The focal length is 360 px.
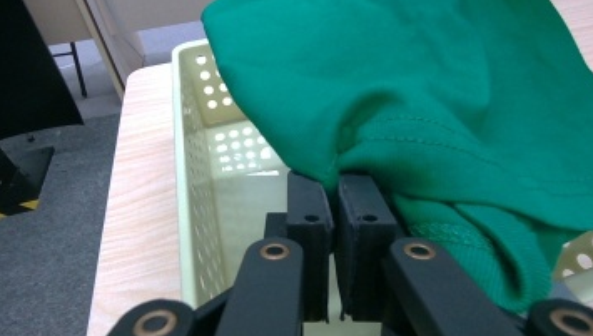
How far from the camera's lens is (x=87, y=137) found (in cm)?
151.8

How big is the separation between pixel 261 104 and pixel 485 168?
0.08 m

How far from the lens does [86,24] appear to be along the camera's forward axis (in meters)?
1.45

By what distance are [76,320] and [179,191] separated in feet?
3.21

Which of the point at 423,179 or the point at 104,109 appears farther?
the point at 104,109

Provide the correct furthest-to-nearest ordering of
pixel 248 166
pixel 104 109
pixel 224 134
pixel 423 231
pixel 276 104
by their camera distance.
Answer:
1. pixel 104 109
2. pixel 224 134
3. pixel 248 166
4. pixel 276 104
5. pixel 423 231

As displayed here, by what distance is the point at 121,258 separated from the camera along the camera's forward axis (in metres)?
0.26

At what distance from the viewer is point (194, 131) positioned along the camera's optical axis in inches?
11.04

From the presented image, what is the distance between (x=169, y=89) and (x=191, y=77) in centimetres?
11.7

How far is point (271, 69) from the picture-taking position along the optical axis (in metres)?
0.15

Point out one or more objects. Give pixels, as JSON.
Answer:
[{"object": "cloth", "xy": [411, 67]}]

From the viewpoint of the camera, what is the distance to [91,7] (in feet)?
4.60

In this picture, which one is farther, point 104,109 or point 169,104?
point 104,109

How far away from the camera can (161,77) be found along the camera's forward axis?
462mm

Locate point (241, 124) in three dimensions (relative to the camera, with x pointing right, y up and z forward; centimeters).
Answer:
(-5.5, 4.4, 36.6)

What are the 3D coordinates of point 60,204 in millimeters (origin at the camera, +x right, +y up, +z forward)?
(-808, -126, 1235)

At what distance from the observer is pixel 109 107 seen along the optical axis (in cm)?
169.8

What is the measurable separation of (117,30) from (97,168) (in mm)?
591
